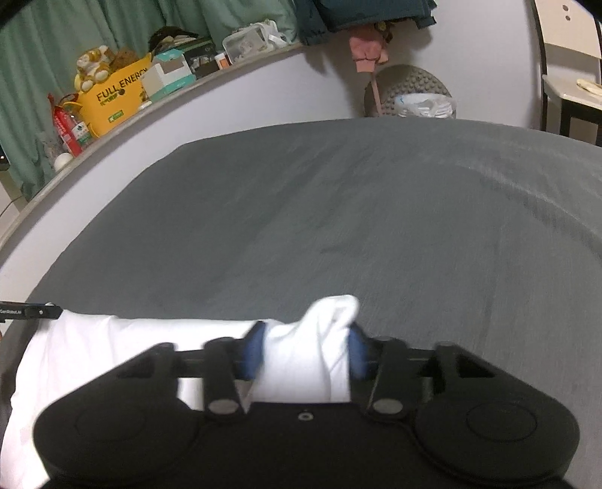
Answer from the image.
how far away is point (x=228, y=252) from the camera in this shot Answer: I'd estimate 0.255 meters.
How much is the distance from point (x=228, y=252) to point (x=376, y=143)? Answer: 0.224 meters
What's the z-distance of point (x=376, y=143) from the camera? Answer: The camera is 0.323 meters from point (x=376, y=143).
